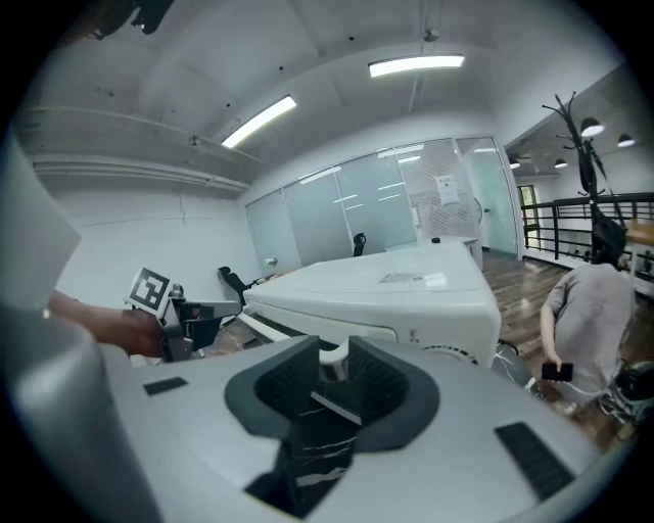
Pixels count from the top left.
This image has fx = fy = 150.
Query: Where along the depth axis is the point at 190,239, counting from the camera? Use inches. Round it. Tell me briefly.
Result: In this image, the depth of the point at 190,239 is roughly 85 inches.
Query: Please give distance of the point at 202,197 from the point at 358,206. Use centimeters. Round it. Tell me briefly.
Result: Measured point to point, the point at 202,197 and the point at 358,206 are 309 centimeters apart.
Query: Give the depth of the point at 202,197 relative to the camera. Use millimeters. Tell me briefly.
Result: Seen from the camera, the point at 202,197 lies at a depth of 2437 millimeters.
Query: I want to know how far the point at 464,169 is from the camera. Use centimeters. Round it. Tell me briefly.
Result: Looking through the camera, the point at 464,169 is about 191 centimeters away.
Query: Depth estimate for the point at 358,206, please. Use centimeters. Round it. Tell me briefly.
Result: The point at 358,206 appears at a camera distance of 256 centimeters.
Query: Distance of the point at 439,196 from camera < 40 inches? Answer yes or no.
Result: No
